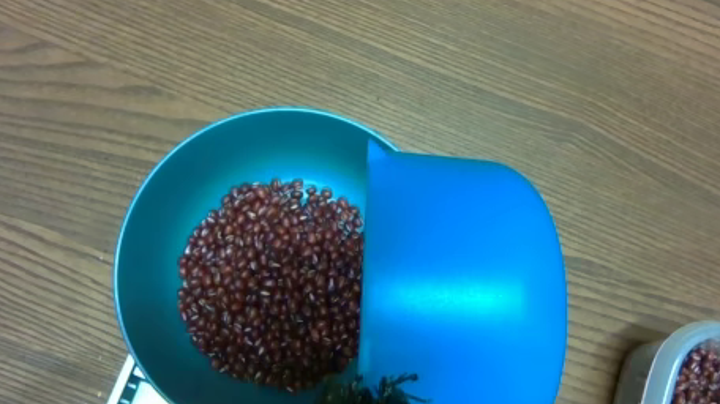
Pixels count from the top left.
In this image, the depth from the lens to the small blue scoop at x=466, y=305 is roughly 0.105 metres.
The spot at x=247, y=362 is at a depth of 0.290 metres.
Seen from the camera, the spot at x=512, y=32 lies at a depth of 0.410 metres.
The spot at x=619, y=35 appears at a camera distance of 0.421 metres.
